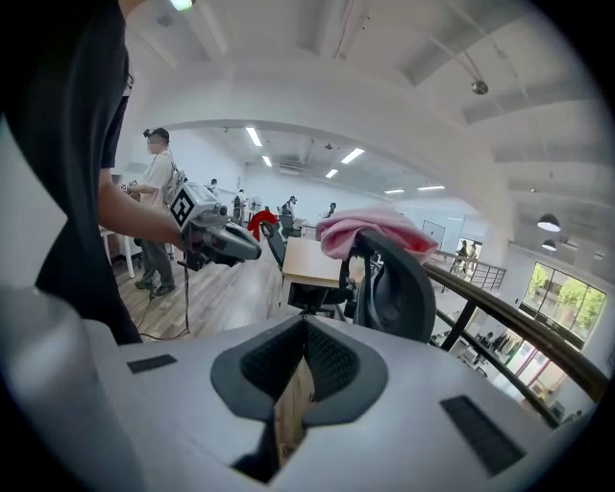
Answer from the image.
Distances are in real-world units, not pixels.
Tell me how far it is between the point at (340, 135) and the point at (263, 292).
Approx. 2.35 metres.
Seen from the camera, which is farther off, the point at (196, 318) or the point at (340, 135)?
The point at (340, 135).
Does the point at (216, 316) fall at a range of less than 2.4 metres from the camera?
Yes.
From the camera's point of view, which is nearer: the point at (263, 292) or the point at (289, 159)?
The point at (263, 292).
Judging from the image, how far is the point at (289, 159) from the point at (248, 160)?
Approx. 1.63 metres.
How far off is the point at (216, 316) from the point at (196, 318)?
Approx. 0.22 metres.
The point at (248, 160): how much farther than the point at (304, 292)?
Approx. 3.64 metres.
